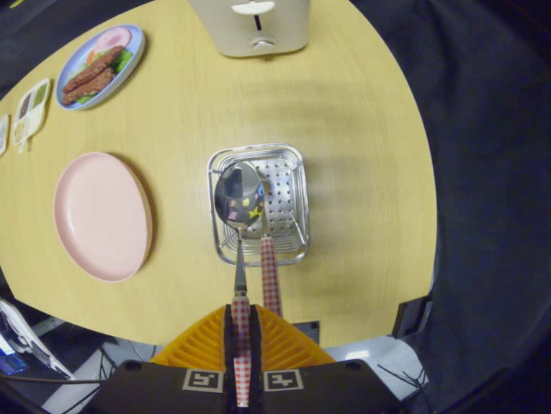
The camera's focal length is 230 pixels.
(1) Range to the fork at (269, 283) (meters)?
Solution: 0.152 m or so.
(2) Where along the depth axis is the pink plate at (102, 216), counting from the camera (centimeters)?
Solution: Close to 27.5 cm.
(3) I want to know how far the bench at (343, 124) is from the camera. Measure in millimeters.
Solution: Roughly 266 mm.
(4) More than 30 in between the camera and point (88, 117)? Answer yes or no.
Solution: No
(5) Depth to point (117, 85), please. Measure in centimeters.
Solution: It's 23.8 cm away.
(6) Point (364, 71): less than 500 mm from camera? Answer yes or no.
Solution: Yes
